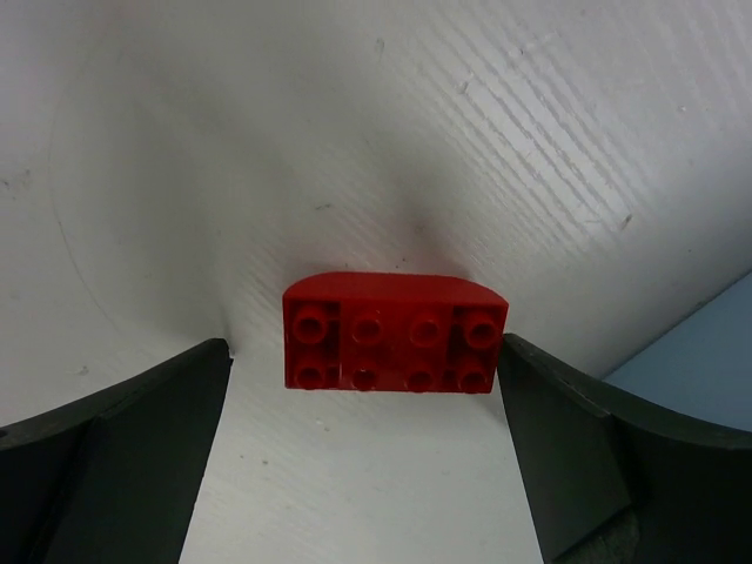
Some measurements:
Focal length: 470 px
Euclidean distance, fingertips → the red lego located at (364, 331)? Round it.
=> 2 centimeters
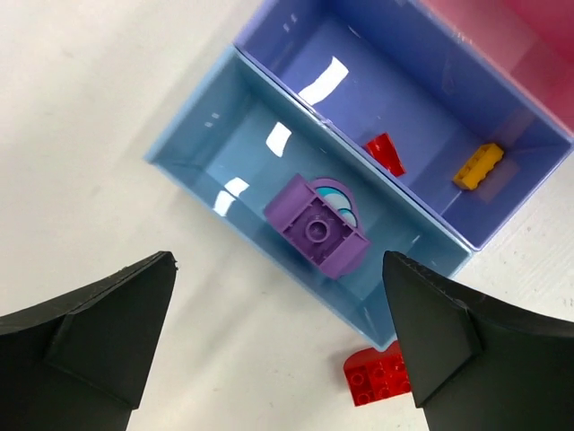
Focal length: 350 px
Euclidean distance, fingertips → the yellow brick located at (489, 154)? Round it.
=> 17 centimeters
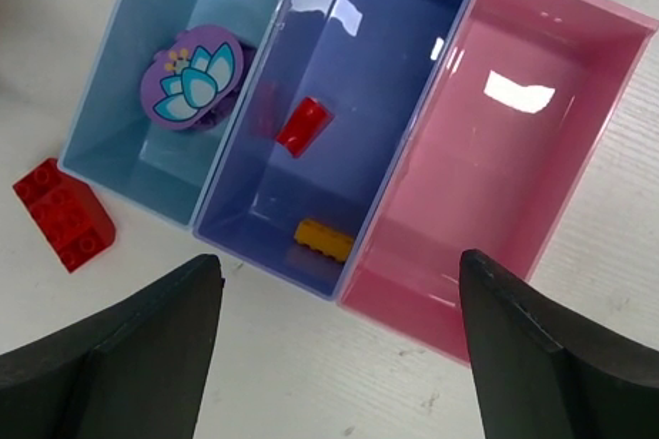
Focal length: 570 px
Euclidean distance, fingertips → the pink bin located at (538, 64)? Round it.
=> 20 centimeters
